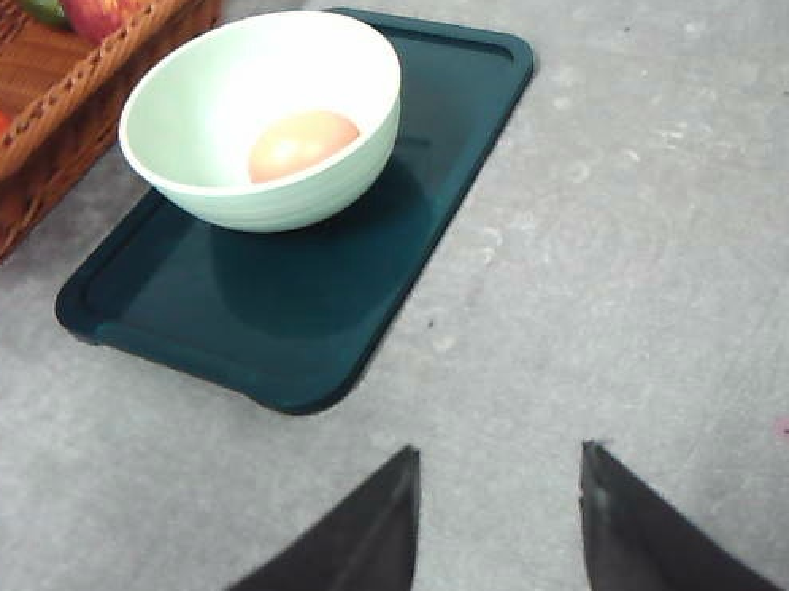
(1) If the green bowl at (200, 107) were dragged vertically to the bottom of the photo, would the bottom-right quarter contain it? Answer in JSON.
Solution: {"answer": "no"}
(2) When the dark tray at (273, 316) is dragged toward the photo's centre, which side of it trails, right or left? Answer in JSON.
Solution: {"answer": "left"}
